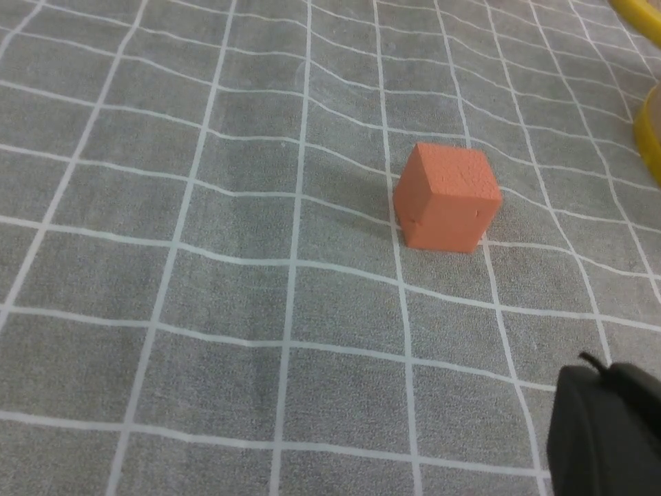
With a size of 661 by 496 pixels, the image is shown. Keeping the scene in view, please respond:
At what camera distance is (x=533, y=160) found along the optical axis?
0.364m

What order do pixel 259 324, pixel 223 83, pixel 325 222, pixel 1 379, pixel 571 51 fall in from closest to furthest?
1. pixel 1 379
2. pixel 259 324
3. pixel 325 222
4. pixel 223 83
5. pixel 571 51

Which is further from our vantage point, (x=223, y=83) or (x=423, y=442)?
(x=223, y=83)

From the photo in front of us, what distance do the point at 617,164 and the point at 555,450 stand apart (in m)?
0.324

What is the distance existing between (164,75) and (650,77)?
0.393 metres

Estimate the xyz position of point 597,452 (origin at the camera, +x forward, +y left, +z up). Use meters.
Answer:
(0.083, -0.036, -0.028)

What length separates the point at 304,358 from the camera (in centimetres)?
22.6

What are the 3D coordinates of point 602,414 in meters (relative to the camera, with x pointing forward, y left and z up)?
(0.091, -0.041, -0.025)

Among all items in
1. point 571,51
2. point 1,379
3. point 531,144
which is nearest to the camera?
point 1,379

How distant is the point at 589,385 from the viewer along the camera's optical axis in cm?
10.1

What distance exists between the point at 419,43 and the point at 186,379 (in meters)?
0.303

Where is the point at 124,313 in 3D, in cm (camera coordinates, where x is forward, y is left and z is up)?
(21.9, 7.1, -2.3)

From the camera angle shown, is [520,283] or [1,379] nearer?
[1,379]

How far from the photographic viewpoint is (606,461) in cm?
7.9

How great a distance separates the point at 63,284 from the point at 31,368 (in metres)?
0.034

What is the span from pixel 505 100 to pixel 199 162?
0.220 meters

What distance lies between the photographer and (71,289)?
0.220 metres

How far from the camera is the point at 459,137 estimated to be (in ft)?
1.172

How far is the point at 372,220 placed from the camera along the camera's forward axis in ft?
0.942

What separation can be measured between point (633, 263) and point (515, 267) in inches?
3.03

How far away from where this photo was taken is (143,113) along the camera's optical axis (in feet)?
0.967

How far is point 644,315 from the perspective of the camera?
29.6cm

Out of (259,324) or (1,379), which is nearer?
(1,379)
